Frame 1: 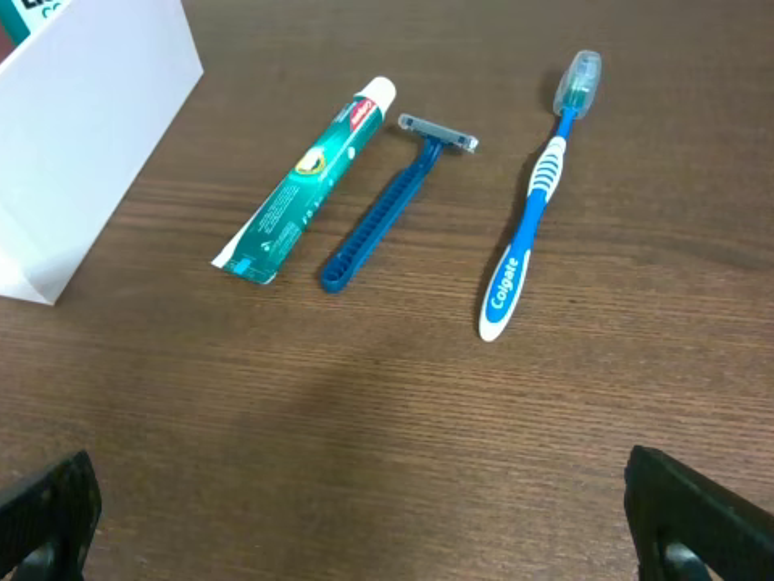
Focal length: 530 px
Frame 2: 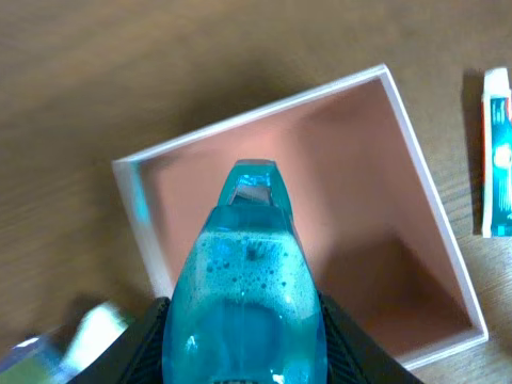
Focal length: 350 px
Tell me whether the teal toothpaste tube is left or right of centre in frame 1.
Left.
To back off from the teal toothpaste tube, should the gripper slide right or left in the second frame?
Left.
